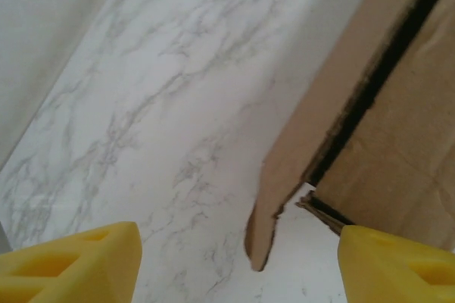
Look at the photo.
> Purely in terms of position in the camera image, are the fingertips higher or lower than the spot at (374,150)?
lower
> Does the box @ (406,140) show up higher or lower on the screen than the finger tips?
higher
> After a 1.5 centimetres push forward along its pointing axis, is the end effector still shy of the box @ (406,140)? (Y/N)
Y
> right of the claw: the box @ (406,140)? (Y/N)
Y
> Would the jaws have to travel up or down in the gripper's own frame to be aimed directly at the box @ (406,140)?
up
